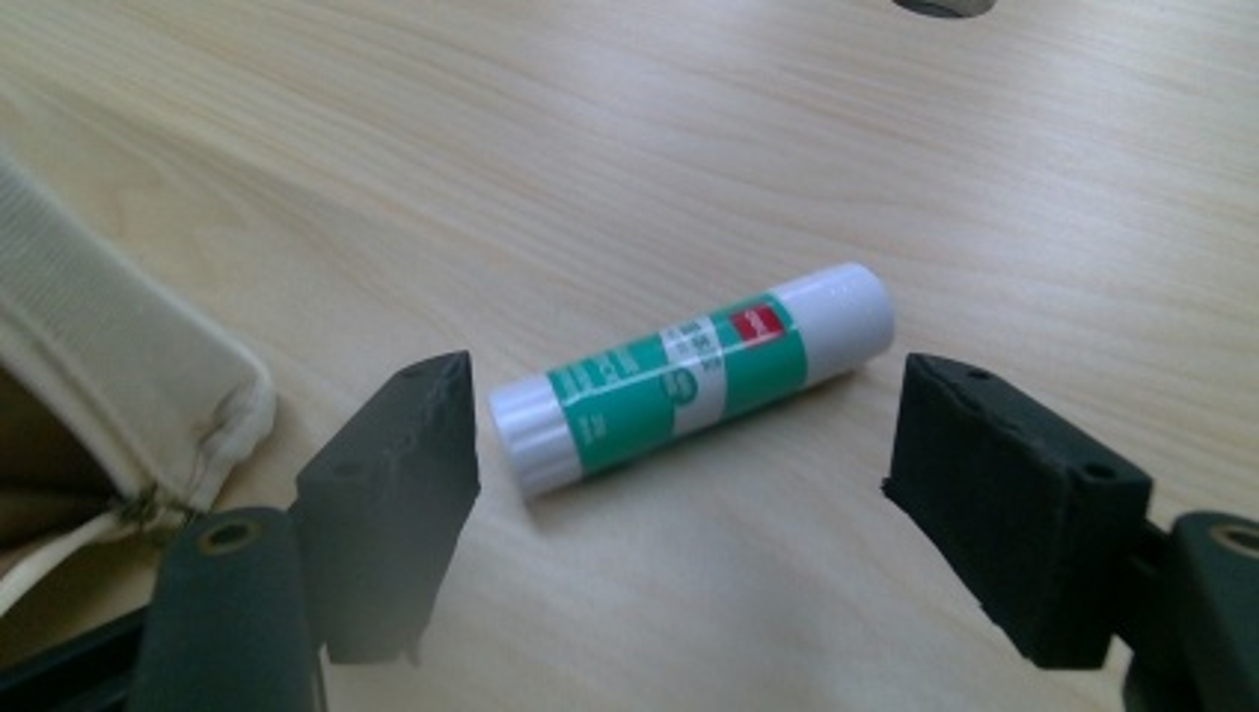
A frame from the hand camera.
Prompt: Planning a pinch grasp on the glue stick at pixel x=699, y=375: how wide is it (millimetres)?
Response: 24 millimetres

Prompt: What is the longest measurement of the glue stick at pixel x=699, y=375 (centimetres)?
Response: 9.6 centimetres

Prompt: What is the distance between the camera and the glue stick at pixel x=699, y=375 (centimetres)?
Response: 14.4 centimetres

